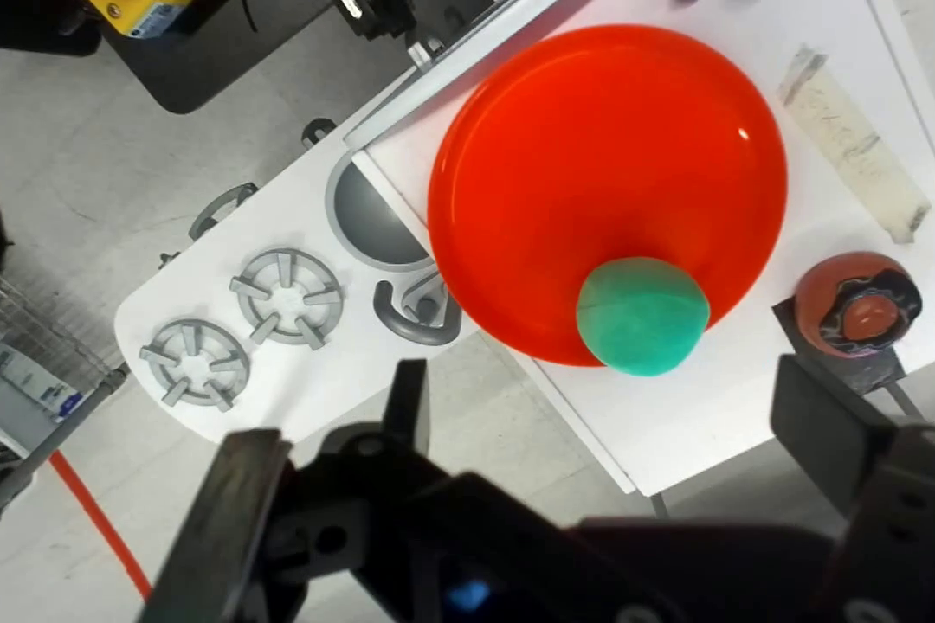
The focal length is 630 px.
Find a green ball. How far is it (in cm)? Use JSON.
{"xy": [641, 312], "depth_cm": 31.5}
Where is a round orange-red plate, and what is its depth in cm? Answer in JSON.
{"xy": [611, 158], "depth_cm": 32.9}
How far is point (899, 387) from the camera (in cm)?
133.3
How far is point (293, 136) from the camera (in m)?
1.160
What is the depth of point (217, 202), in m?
0.874
